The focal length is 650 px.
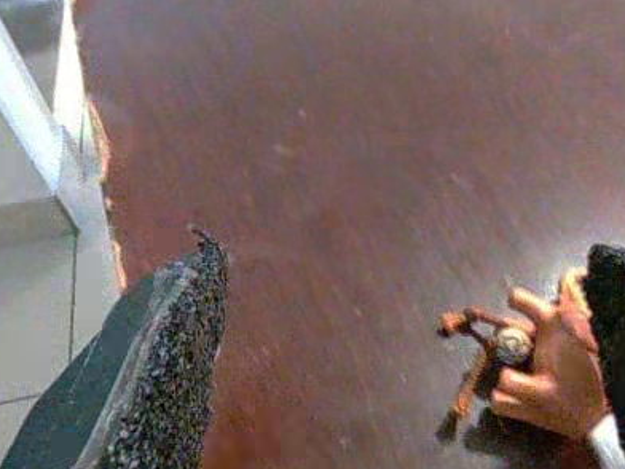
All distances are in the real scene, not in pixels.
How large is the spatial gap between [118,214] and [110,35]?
7.5cm

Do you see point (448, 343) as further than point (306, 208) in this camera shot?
No

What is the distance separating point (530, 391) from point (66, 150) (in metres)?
0.94

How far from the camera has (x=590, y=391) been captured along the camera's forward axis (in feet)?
0.39

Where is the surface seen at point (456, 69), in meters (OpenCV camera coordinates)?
(0.043, -0.048, 0.184)

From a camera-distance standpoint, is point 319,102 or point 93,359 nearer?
point 93,359

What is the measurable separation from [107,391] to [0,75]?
0.86 m

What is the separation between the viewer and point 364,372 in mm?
132

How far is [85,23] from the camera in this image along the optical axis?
0.696 ft

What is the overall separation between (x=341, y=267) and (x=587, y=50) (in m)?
0.10

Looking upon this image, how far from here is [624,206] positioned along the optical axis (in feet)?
0.49

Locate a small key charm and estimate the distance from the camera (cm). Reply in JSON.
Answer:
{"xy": [523, 354], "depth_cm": 12.9}

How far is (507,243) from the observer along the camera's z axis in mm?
147

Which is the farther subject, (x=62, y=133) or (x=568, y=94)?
(x=62, y=133)

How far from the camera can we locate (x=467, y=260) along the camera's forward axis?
146mm

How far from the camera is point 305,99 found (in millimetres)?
182

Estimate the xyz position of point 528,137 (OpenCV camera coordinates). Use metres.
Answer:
(0.057, -0.025, 0.166)

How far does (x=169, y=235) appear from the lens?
0.517ft
